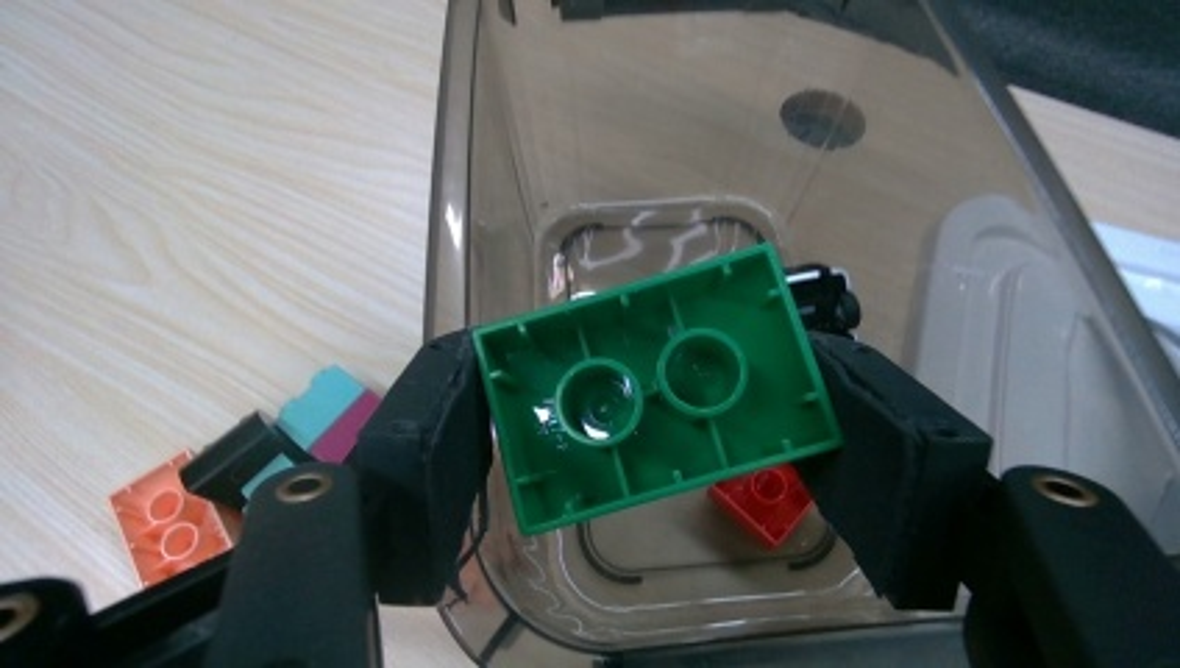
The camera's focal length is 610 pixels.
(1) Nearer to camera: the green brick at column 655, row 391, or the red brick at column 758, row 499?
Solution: the green brick
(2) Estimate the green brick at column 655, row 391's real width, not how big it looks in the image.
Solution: around 2.9cm
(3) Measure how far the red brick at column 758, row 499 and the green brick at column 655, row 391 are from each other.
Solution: around 16.0cm
